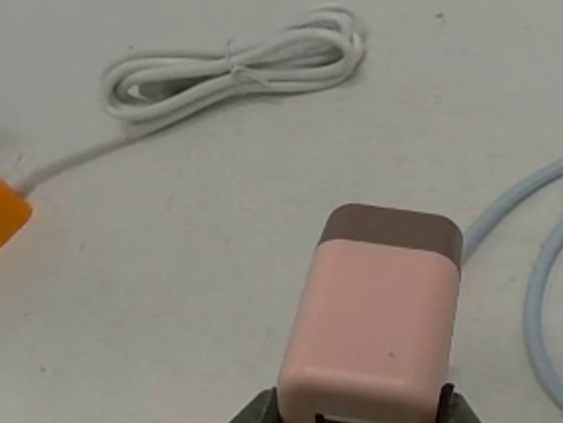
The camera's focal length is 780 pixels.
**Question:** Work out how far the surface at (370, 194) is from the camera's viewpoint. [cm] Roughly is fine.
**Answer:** 43

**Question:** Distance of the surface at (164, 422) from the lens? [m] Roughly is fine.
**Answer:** 0.40

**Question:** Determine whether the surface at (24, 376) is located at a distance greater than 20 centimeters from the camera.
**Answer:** yes

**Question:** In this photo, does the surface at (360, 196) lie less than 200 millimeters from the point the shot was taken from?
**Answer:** no

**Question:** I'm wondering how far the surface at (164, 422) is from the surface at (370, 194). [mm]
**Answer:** 161

